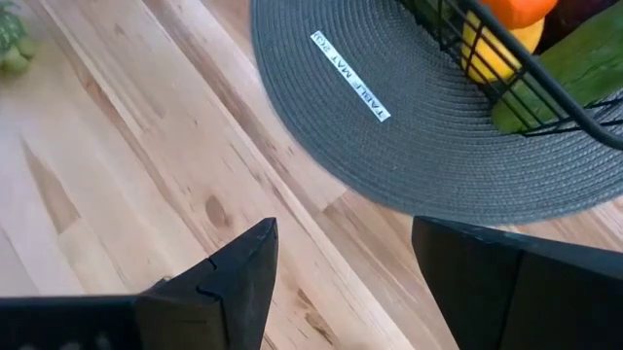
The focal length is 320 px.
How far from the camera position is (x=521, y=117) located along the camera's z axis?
20.6cm

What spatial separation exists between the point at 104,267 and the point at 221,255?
0.961 ft

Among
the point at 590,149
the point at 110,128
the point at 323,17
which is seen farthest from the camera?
the point at 110,128

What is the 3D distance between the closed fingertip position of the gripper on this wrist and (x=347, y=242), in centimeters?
15.2

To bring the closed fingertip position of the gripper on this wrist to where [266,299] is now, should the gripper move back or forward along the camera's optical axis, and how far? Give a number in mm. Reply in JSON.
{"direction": "back", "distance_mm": 21}

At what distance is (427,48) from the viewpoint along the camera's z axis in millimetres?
253

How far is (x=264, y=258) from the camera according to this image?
86 millimetres

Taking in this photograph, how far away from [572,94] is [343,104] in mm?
152

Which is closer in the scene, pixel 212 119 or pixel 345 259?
pixel 345 259

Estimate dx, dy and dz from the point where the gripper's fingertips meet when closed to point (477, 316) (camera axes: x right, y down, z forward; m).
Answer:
(0.026, 0.014, -0.038)

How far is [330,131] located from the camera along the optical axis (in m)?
0.264

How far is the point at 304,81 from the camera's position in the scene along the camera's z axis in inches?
10.70

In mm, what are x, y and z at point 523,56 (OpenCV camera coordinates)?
(81, -47, 124)

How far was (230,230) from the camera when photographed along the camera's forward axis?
27.6 cm

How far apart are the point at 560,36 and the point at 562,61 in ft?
0.103

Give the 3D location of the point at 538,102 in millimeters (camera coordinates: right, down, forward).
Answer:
(138, -46, 195)

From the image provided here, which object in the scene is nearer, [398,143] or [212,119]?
[398,143]

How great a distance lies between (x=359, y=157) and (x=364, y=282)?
0.329ft

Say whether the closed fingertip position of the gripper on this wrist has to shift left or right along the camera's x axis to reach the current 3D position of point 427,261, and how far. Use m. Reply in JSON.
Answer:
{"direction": "right", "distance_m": 0.022}

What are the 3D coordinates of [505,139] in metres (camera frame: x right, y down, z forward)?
(0.143, -0.028, 0.238)

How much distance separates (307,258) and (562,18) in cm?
24.4

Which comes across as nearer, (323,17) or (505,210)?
(505,210)

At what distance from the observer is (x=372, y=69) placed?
0.260 m

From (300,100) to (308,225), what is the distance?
0.349ft

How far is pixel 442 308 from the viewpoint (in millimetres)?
88

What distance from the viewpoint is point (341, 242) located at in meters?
0.257

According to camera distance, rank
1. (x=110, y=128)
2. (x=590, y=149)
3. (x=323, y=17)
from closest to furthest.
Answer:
(x=590, y=149) < (x=323, y=17) < (x=110, y=128)
